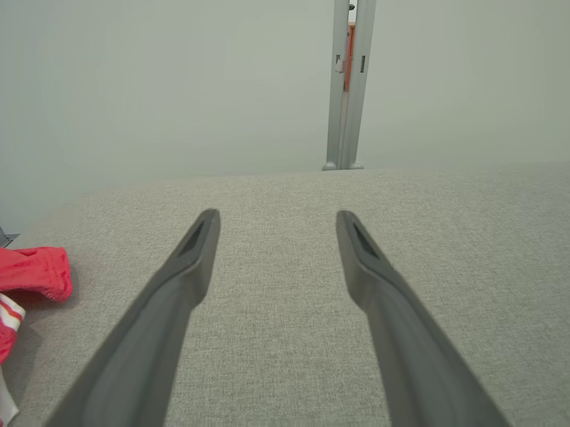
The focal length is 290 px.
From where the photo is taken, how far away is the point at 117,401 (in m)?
0.049

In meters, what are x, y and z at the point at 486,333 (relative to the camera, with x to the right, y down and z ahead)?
(0.149, 0.089, 0.221)

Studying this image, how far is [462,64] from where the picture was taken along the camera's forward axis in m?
0.650

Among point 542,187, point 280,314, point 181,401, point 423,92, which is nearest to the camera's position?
point 181,401

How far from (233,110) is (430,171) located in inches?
17.77

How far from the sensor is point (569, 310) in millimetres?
235

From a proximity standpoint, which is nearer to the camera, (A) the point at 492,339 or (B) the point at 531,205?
(A) the point at 492,339

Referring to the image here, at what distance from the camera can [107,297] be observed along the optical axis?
251mm

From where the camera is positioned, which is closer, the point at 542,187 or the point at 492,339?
the point at 492,339

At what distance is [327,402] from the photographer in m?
0.186

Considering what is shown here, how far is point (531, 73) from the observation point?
66.9 centimetres

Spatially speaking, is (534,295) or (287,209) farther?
(287,209)

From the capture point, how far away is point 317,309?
238mm

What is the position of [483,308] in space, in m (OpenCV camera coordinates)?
(0.157, 0.075, 0.237)

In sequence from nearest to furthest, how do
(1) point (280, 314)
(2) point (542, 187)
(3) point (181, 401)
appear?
(3) point (181, 401) < (1) point (280, 314) < (2) point (542, 187)

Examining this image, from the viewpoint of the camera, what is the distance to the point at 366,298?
0.083 m

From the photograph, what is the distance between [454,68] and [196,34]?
0.576 metres

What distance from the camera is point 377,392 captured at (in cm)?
19.1

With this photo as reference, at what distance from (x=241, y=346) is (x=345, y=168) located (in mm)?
641

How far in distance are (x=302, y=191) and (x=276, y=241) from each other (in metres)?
0.113

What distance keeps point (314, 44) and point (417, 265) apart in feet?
1.780

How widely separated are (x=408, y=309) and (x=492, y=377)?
18.8 cm

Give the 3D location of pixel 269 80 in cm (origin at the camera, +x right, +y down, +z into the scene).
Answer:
(-3.4, -30.6, 64.9)
